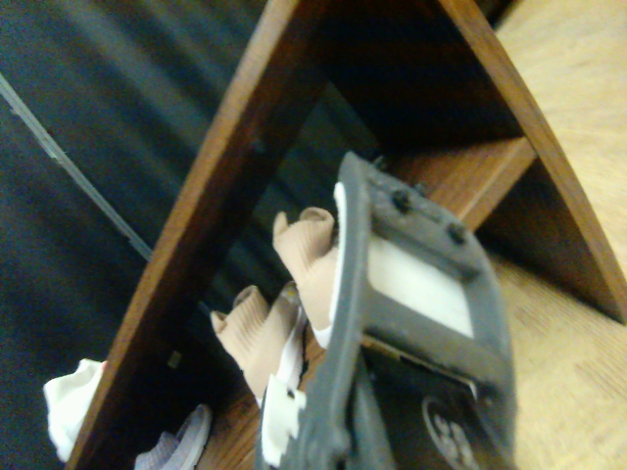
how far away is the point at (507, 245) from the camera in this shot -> 26.4 centimetres
